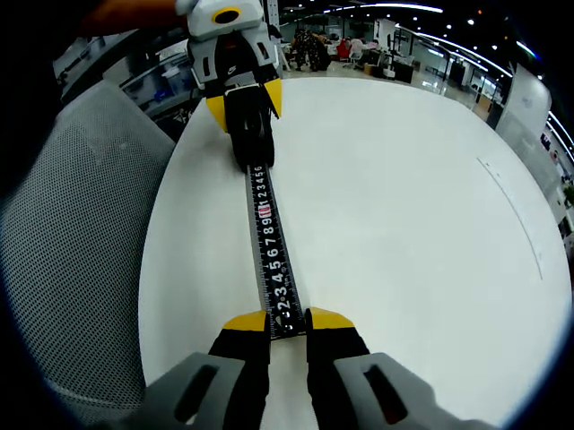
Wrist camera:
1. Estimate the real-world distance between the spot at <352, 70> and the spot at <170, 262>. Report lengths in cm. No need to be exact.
Around 486 cm
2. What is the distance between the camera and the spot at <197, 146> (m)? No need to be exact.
Around 0.26 m
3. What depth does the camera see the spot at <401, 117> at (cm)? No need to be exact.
Around 30 cm
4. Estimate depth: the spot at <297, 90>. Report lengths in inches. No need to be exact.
Around 15 in
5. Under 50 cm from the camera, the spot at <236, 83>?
No
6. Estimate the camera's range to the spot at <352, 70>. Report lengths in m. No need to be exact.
Around 3.14 m
